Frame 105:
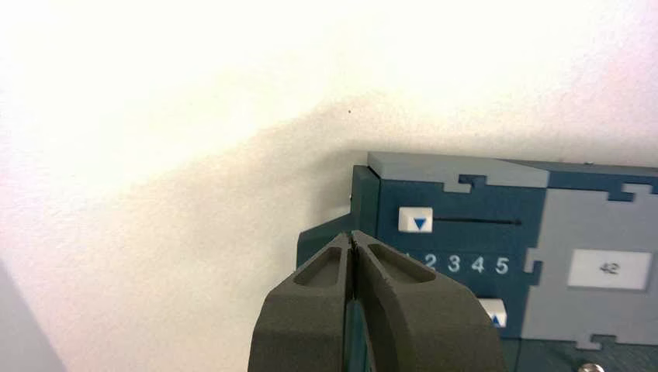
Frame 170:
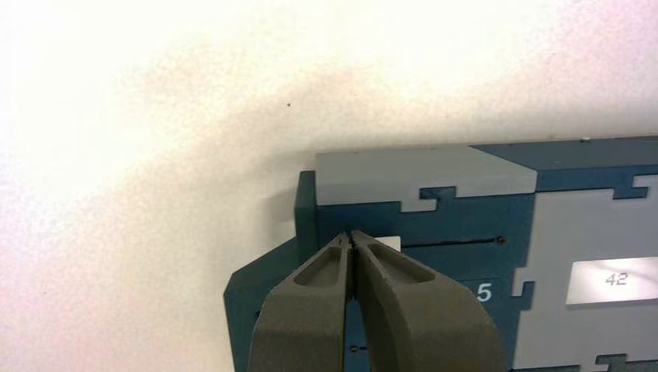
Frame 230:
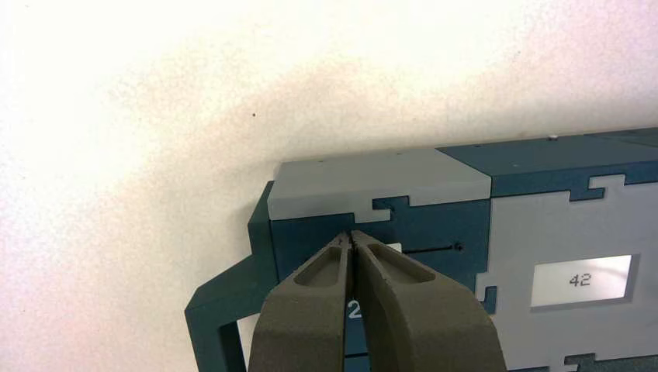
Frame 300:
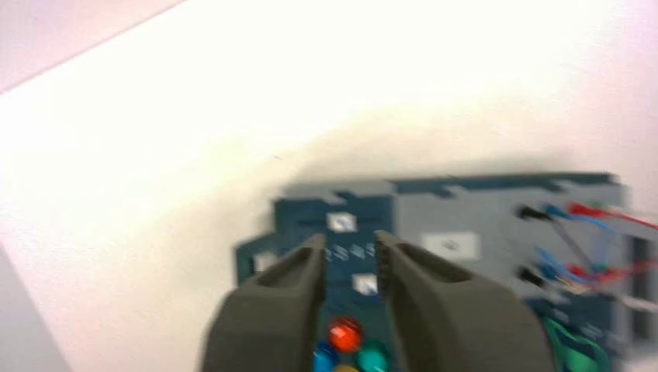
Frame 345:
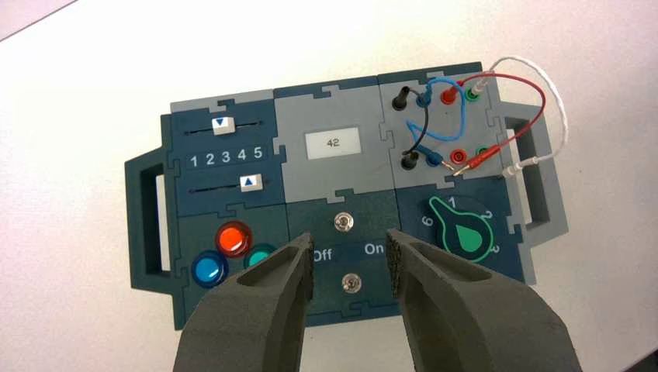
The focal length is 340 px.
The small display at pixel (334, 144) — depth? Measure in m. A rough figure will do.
I'd estimate 0.31 metres.
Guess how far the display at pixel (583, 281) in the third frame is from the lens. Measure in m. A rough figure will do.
Roughly 0.17 metres from the viewpoint.
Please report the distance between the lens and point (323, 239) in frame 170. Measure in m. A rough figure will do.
I'd estimate 0.15 metres.
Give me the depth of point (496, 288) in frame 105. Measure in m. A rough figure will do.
About 0.21 metres from the camera.
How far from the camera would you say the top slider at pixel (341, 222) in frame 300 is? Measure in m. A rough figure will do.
It's roughly 0.30 metres from the lens.
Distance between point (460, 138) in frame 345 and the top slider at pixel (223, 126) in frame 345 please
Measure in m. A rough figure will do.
The distance is about 0.22 metres.
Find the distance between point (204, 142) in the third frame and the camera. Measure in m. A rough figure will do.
0.23 metres or so.
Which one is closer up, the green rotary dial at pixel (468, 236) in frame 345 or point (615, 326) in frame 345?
It looks like the green rotary dial at pixel (468, 236) in frame 345 is nearer.
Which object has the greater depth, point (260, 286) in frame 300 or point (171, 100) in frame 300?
point (171, 100) in frame 300
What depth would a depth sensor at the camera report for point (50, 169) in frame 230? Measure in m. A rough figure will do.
Approximately 0.23 metres.
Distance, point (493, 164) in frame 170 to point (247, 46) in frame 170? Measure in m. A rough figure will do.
~0.16 metres
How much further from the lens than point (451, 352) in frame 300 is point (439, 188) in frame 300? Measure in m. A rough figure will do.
Around 0.23 metres, I think.
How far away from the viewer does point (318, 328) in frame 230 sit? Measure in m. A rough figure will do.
Point (318, 328) in frame 230 sits about 0.07 metres away.
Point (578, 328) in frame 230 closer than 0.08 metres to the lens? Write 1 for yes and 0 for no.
0
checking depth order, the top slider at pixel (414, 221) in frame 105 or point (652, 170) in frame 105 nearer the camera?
That's the top slider at pixel (414, 221) in frame 105.
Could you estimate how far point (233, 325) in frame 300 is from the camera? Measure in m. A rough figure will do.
0.07 metres from the camera.
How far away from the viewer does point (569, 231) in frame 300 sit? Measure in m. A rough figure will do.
It's 0.30 metres away.
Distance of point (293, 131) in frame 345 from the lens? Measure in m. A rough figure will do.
It's roughly 0.31 metres from the lens.
